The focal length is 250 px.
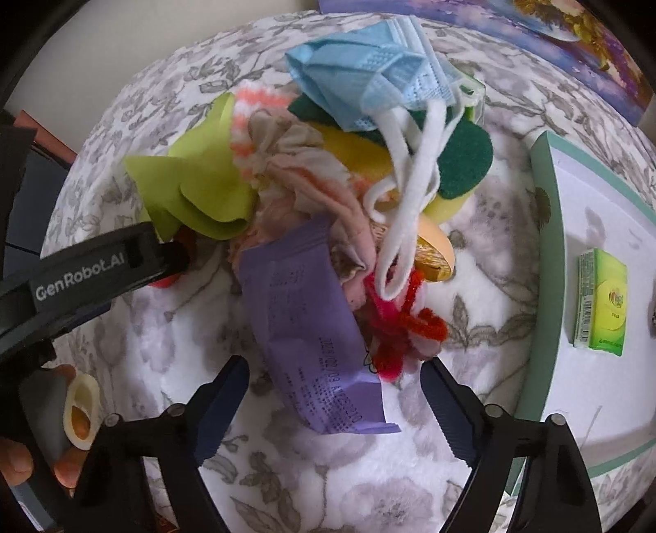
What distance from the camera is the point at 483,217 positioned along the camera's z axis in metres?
0.13

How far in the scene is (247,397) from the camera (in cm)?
13.4

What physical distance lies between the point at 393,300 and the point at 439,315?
0.153ft

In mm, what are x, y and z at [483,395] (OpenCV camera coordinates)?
(85, 60, 114)

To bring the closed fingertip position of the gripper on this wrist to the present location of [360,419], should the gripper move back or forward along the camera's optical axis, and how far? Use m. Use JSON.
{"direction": "back", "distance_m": 0.044}

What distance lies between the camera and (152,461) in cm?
13.6

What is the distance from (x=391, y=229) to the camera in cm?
7.8

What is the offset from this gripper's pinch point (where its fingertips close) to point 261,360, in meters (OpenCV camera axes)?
(-0.041, 0.004, 0.007)

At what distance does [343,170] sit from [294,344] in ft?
0.21

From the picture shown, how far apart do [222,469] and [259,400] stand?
6.8 cm

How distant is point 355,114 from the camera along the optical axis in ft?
0.24

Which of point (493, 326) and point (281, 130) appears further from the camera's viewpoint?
point (493, 326)

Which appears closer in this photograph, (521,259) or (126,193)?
(521,259)

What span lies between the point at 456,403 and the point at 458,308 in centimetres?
6.6

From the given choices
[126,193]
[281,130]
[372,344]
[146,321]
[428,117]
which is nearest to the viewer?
[428,117]

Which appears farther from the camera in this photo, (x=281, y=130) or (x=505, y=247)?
(x=505, y=247)

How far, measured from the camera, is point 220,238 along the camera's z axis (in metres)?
0.12

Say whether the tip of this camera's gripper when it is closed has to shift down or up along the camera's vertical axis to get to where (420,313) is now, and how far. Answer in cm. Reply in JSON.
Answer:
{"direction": "up", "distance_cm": 2.6}

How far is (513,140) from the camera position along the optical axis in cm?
13.1

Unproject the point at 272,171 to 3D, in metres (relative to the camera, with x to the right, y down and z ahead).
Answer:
(-0.021, -0.040, 0.078)

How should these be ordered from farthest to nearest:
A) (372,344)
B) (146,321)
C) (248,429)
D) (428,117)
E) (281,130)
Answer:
(146,321) > (248,429) > (372,344) > (281,130) > (428,117)

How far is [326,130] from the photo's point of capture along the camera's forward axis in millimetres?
92

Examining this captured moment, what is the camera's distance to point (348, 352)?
0.301 feet

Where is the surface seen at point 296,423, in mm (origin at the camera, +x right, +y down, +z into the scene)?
(-21, 77, 128)

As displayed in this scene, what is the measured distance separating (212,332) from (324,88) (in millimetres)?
145

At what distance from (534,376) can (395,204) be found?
4.73 inches

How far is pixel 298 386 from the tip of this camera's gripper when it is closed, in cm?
4.1
